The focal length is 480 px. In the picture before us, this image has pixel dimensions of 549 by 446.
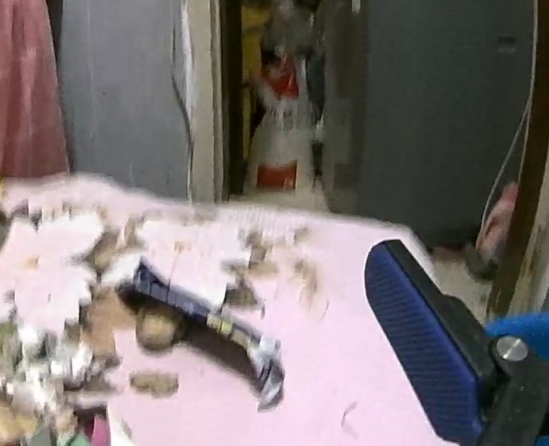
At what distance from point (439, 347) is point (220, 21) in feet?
2.441

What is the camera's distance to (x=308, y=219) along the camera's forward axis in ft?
1.384

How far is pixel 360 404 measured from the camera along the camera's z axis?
0.775 feet

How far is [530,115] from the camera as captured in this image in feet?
2.940

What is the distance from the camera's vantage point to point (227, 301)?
31.4 centimetres

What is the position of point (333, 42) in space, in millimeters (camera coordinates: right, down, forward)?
(195, -536, 1372)

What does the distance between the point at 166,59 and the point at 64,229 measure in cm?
42.8

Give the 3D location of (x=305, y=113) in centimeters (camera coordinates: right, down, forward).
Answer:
(11.5, -38.3, 166.1)

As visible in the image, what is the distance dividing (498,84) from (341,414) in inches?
43.79

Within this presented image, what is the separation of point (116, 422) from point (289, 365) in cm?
10.1

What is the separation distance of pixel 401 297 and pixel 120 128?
2.373ft

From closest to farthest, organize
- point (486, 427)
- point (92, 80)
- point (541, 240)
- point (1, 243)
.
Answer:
point (486, 427) < point (1, 243) < point (92, 80) < point (541, 240)

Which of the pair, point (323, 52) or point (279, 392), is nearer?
point (279, 392)

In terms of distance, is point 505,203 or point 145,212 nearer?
point 145,212

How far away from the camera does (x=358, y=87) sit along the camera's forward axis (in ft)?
3.788

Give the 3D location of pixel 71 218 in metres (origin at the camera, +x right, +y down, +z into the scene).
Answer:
(-0.171, 0.000, 0.379)

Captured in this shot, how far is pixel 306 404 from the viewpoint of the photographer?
0.237m

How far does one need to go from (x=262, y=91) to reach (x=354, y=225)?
1282 mm

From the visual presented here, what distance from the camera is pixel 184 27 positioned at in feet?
2.244

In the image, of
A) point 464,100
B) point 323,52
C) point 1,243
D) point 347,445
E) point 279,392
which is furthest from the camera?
point 323,52

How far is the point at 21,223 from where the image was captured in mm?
379

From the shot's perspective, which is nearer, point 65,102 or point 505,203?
point 65,102

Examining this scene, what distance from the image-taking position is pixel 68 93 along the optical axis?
28.15 inches
